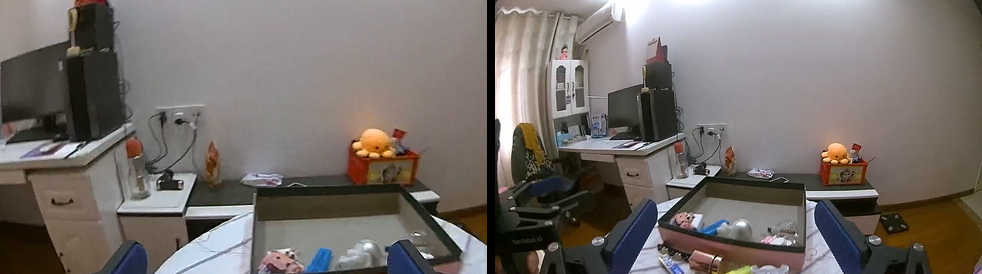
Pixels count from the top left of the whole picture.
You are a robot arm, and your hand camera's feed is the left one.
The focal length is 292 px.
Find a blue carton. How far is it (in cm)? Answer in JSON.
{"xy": [319, 259], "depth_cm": 38.8}
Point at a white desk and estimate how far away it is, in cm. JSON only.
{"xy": [73, 179], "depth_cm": 88.3}
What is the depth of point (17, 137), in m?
1.16
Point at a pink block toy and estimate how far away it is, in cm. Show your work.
Location: (279, 261)
Opposite edges: (261, 261), (298, 261)
Apparent size = 298 − 261 = 37 px
Actual size ≈ 4.6 cm
Depth = focal length × actual size / apparent size = 292 × 4.6 / 37 = 36.3 cm
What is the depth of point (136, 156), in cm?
114.0
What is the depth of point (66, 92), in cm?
97.0
